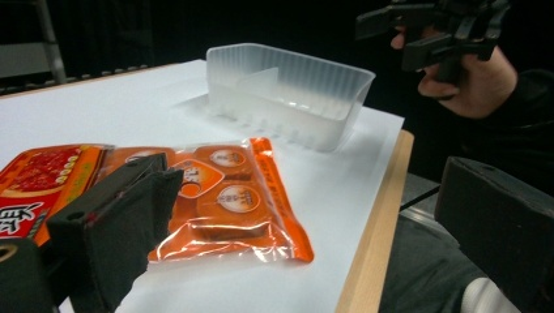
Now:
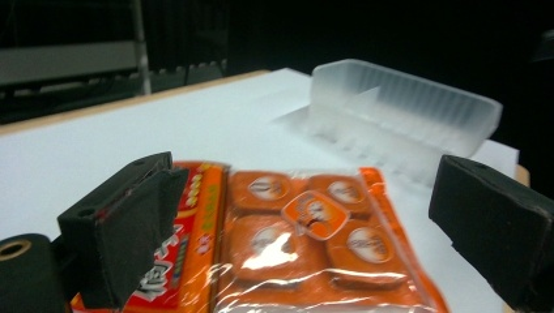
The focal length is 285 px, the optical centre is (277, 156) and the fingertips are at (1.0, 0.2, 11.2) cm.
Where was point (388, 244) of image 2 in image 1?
[257, 196]
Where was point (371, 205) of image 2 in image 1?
[252, 168]
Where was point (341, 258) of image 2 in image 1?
[208, 213]
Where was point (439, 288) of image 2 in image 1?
[304, 230]
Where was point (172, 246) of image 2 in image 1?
[27, 220]
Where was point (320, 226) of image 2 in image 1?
[192, 187]
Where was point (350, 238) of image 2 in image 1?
[220, 194]
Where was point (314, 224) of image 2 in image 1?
[185, 186]
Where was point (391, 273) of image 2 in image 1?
[254, 220]
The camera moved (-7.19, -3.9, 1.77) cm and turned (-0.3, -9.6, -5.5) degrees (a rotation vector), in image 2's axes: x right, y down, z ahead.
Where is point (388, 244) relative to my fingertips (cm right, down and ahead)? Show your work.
Same point in image 1: (257, 196)
Lens distortion: small
Corrected for the turn = (257, 196) rotated by (0.3, 9.6, 5.5) degrees = (301, 195)
Disparity in x = 301 - 388 = -87 px
Pixels from centre = 301 - 277 = 24 px
Depth = (focal length · move right - pixels from centre · move ahead) / disparity = (285 · (-7.19) - 24 · 1.77) / (-87) = (-2049.15 - 42.48) / (-87) = -2091.63 / (-87) = 24.0 cm
Right of the camera ≈ 9.5 cm
Down from the camera ≈ 7.5 cm
Offset = (right, down, depth) - fingertips = (9.5, 7.5, 24.0) - (1.0, 0.2, 11.2) = (8.5, 7.3, 12.8) cm
Between the fingers? no
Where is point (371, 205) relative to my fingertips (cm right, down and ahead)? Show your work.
Same point in image 1: (252, 168)
Lens distortion: small
Corrected for the turn = (252, 168) rotated by (0.3, 9.6, 5.5) degrees = (299, 166)
Disparity in x = 299 - 371 = -72 px
Pixels from centre = 299 - 277 = 22 px
Depth = (focal length · move right - pixels from centre · move ahead) / disparity = (285 · (-7.19) - 22 · 1.77) / (-72) = (-2049.15 - 38.94) / (-72) = -2088.09 / (-72) = 29.0 cm
Right of the camera = (x - centre x) · depth / focal length = (371 - 277) · 29.0 / 285 = 9.6 cm
Down from the camera = (y - centre y) · depth / focal length = (205 - 156) · 29.0 / 285 = 5.0 cm
Offset = (right, down, depth) - fingertips = (9.6, 5.0, 29.0) - (1.0, 0.2, 11.2) = (8.6, 4.8, 17.8) cm
Between the fingers? no
